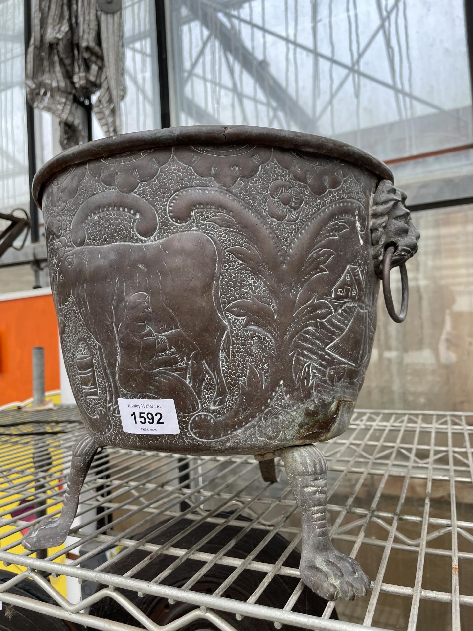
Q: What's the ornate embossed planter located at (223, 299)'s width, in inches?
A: 12.2
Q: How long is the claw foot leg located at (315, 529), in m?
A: 0.130
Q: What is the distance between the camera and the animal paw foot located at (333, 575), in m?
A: 0.465
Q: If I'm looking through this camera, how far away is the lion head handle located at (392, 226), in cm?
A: 55.2
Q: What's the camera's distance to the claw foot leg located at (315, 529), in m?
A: 0.490
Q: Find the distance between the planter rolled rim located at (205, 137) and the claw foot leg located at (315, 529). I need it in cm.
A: 33.2
